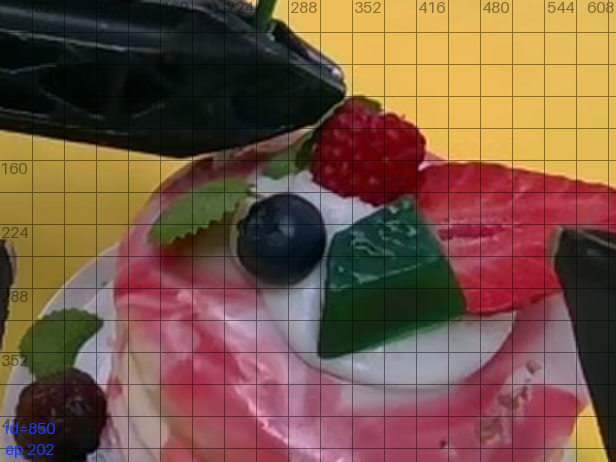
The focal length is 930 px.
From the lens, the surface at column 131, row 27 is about 14 cm away.
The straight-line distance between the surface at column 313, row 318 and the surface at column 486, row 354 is 3 cm.
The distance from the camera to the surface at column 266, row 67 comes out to 15 cm.
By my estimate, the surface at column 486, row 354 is 15 cm from the camera.
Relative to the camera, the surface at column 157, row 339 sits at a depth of 15 cm.
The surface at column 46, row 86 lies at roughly 14 cm from the camera.
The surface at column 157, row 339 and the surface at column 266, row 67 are 5 cm apart.
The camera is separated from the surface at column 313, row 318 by 15 cm.
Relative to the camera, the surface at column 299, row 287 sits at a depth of 15 cm.
